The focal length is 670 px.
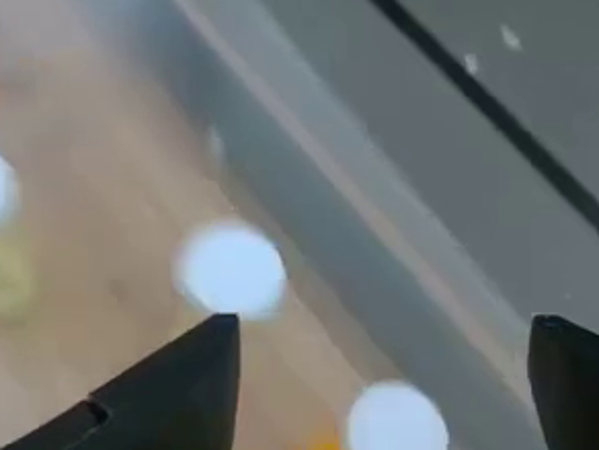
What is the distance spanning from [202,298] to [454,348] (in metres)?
0.112

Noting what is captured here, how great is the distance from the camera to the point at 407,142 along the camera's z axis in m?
1.313

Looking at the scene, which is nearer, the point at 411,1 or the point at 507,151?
the point at 507,151

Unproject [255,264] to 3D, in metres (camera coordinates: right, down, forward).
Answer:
(-0.012, 0.011, 0.181)

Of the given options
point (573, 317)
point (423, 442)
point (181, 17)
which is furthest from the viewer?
point (573, 317)

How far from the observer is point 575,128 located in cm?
143.8

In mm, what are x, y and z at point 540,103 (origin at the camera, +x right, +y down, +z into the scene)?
(540, -270, 1451)

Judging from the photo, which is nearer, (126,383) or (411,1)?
(126,383)

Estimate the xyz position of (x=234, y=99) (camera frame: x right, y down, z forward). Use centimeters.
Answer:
(-2.7, -5.4, 28.8)

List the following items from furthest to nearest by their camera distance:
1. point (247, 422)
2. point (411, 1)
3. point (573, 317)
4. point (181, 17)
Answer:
point (411, 1) > point (573, 317) > point (181, 17) > point (247, 422)

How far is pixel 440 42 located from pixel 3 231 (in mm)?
1413

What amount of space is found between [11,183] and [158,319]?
0.253ft

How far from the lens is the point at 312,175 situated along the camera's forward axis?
0.901ft

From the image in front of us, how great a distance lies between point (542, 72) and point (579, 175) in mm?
279

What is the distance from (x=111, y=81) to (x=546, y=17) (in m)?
1.553

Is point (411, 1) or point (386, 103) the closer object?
point (386, 103)

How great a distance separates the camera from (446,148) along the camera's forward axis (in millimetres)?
1327

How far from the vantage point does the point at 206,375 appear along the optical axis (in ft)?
0.271

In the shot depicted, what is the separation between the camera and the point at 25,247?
0.787 ft

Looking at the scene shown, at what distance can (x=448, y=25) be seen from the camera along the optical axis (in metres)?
1.502

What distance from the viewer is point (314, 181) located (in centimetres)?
27.5

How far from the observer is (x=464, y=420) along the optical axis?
240mm

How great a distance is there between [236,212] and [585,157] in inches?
51.95
